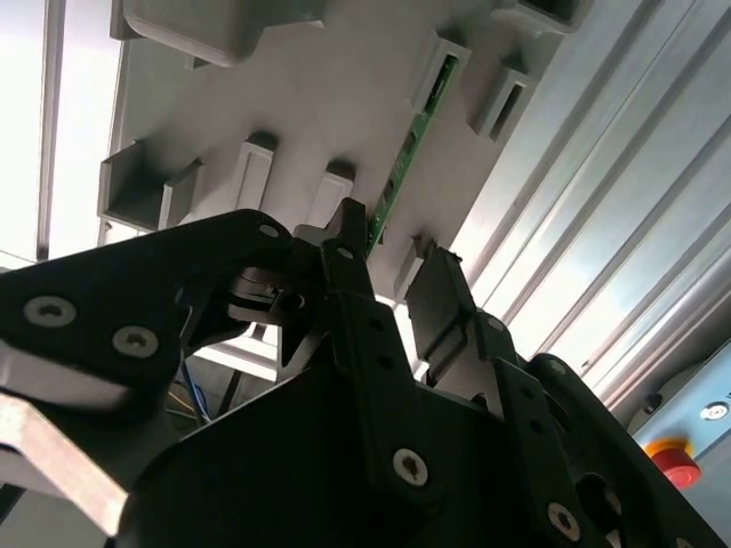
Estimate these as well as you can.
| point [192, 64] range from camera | 20.2 cm |
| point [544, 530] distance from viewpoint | 6.4 cm |
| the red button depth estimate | 31.1 cm |
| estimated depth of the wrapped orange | not in frame |
